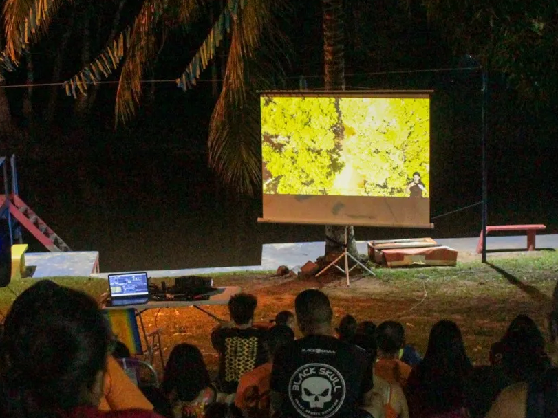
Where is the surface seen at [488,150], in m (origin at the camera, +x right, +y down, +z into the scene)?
(8.12, -2.29, 40.13)

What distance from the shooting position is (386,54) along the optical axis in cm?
3590

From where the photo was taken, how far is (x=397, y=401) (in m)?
5.31

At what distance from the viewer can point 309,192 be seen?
48.7 ft

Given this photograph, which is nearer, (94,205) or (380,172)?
(380,172)

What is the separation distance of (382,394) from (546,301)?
8.11 metres

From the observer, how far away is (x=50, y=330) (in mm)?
2020

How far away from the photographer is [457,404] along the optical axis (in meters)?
5.42

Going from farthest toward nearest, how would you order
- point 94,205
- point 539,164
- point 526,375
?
1. point 539,164
2. point 94,205
3. point 526,375

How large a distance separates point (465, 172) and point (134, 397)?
32070 millimetres

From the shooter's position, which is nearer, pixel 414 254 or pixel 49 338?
pixel 49 338

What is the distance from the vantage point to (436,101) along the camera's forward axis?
48349 mm

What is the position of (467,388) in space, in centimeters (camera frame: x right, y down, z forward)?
(104, 99, 569)

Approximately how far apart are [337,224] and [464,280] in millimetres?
1976

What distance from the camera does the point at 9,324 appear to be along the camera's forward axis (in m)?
2.07

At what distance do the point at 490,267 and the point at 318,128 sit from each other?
3.31 m

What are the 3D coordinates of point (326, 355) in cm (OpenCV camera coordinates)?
(21, 64, 448)

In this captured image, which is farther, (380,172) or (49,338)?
(380,172)

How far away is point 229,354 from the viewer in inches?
265

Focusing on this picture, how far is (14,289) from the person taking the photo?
13.9 metres

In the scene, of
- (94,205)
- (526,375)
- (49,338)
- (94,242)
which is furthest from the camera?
(94,205)

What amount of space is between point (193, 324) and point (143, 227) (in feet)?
36.4

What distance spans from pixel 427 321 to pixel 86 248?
10.2m
